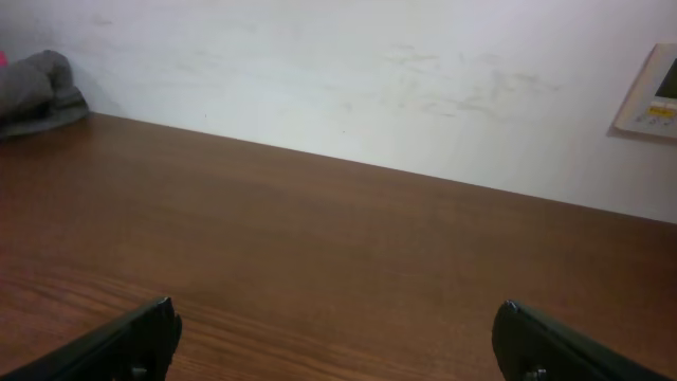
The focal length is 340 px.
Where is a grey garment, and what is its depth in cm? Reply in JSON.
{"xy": [43, 104], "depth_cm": 56.5}
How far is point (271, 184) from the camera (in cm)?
51.7
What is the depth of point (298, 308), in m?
0.32
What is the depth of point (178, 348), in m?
0.27
